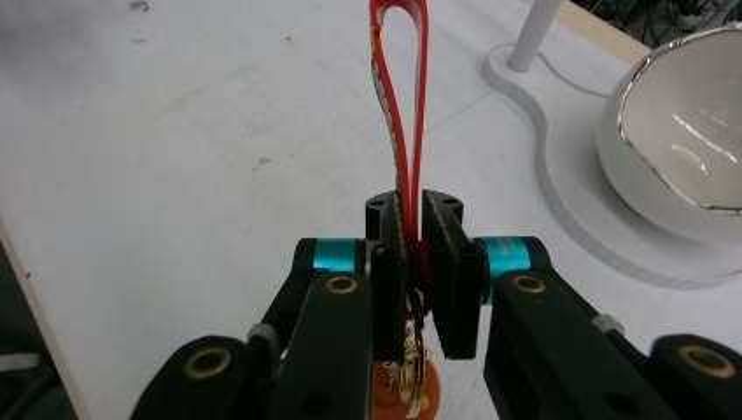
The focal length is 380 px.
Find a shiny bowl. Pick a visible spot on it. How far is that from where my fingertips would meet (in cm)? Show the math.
Where the fingertips would meet: pixel (400, 231), depth: about 11.2 cm
Shiny bowl: pixel (671, 119), depth: about 27.7 cm
Forward = object depth - fingertip depth = 27.7 - 11.2 = 16.5 cm
Right of the fingertips: about 21.2 cm
Down from the fingertips: about -7.2 cm
Straight-line distance = sqrt(forward^2 + right^2 + down^2) = sqrt(16.5^2 + 21.2^2 + (-7.2)^2) = 27.8 cm
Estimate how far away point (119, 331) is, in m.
0.219
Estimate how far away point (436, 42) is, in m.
0.367
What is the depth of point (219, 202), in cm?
26.4
